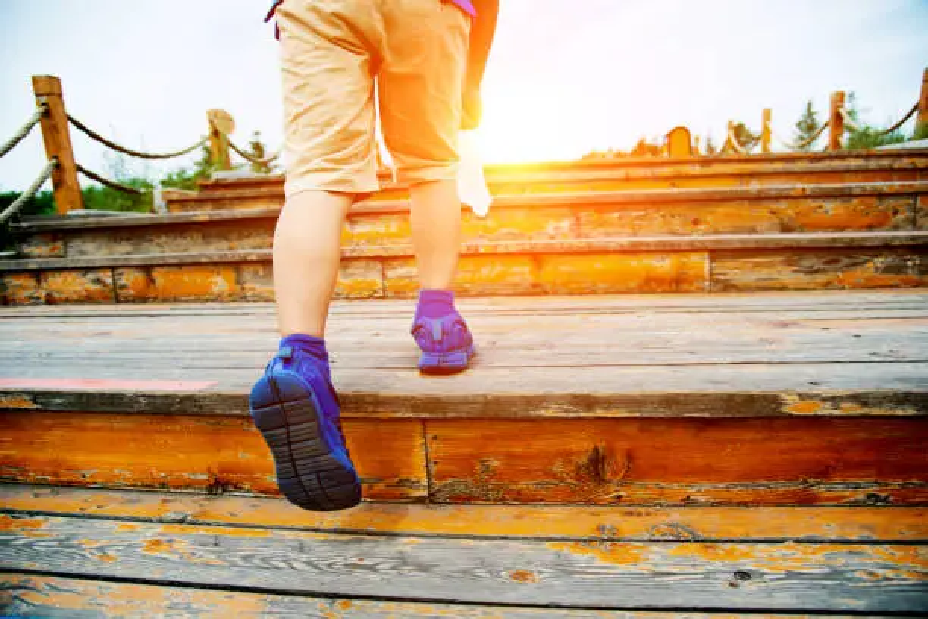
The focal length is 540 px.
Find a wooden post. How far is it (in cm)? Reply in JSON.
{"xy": [58, 144], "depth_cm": 234.5}
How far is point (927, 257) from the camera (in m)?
1.374
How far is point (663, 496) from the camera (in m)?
0.850
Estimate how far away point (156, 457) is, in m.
0.928
